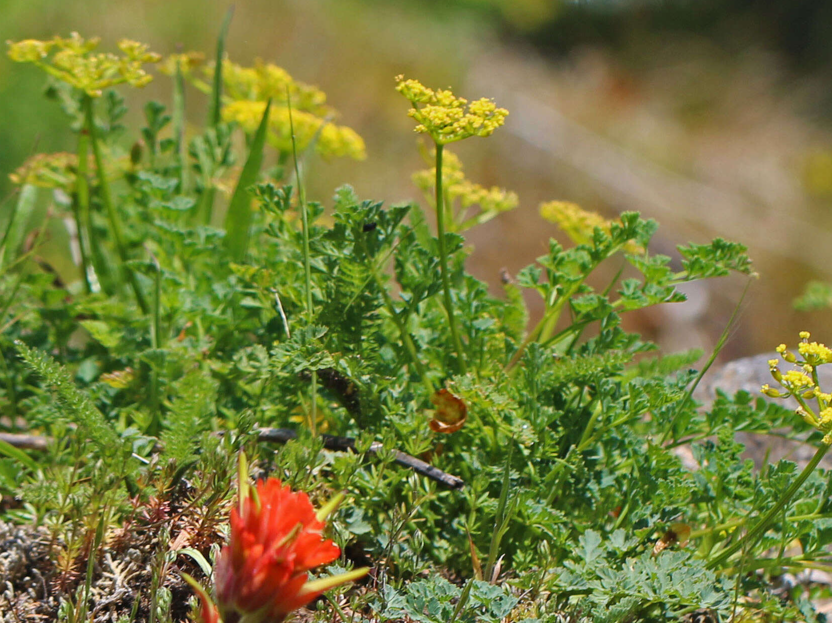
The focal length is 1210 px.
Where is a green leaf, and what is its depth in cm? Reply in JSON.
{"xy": [246, 193], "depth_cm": 38.4}
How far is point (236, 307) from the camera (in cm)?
35.2
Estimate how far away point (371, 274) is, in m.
0.320
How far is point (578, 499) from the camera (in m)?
0.332
